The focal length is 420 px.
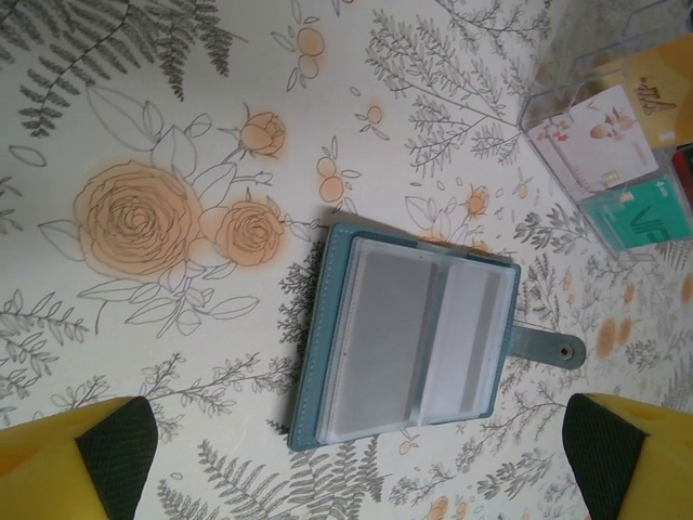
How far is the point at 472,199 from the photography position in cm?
24.9

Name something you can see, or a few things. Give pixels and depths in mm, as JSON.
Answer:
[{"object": "teal block", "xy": [639, 217], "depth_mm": 325}, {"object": "card holder", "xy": [417, 341], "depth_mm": 221}, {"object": "orange-tan card", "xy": [666, 76], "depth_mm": 242}, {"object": "pale card", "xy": [601, 135], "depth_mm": 266}, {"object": "tray", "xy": [541, 105], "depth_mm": 265}]

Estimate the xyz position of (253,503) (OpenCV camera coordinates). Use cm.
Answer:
(-4.4, 10.9, 18.9)

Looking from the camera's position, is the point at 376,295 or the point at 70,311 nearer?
the point at 70,311

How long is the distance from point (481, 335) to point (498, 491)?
14.6 cm

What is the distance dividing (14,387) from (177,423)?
55mm

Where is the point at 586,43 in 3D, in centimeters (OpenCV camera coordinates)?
(17.0, -15.6, 30.0)

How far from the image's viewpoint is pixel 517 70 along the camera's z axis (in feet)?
0.84

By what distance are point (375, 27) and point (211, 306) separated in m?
0.14

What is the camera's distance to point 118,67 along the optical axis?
13.5 centimetres

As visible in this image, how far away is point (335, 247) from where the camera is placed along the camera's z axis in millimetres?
183

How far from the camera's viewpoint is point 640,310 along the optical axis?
17.08 inches

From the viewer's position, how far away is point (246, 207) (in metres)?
0.17

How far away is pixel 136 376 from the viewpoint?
152 mm

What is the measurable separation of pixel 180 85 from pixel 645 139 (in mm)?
273

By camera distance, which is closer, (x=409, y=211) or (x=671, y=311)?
(x=409, y=211)

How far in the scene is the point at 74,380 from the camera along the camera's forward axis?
14.0cm
